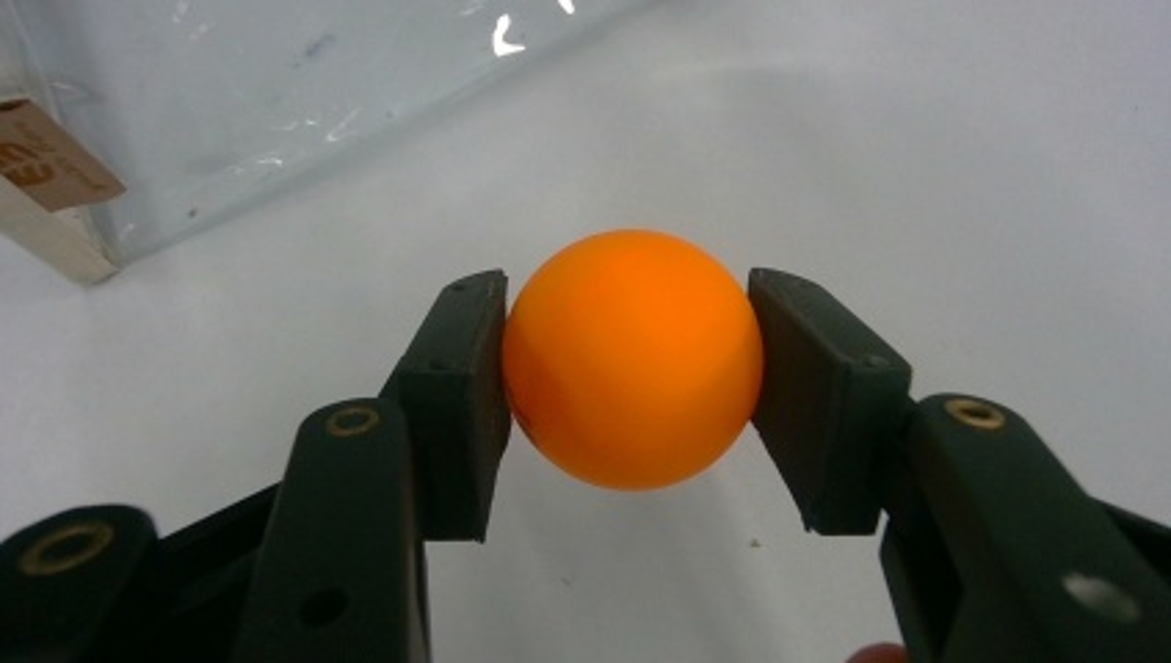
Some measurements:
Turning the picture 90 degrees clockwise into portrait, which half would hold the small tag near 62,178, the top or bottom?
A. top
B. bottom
A

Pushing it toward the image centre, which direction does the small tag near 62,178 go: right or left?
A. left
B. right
B

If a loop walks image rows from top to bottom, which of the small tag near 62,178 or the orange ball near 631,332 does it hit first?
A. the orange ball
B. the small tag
B

